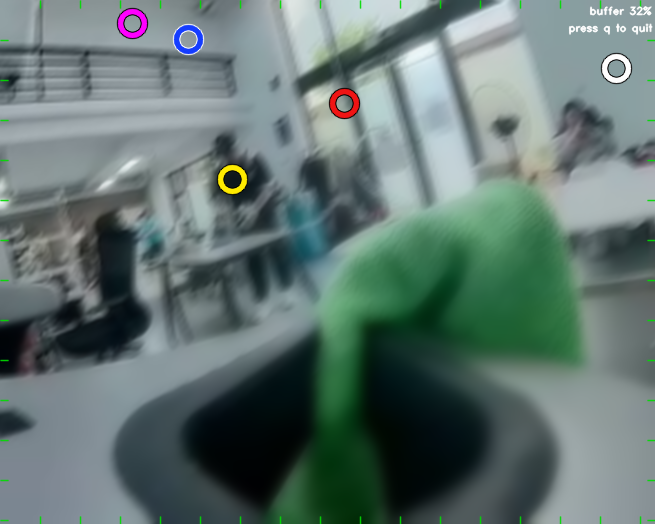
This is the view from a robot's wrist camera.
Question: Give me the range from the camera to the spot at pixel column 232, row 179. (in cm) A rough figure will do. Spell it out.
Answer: Two hundred sixty-eight centimetres

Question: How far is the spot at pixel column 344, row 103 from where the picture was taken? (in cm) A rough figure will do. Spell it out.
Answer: Four hundred sixty centimetres

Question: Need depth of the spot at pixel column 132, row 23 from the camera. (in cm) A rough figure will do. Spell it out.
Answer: Four hundred two centimetres

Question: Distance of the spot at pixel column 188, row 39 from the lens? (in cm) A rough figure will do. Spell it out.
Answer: Four hundred sixty-nine centimetres

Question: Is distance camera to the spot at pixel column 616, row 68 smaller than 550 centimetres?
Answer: Yes

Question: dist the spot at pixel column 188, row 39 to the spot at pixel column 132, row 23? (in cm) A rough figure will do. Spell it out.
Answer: One hundred centimetres

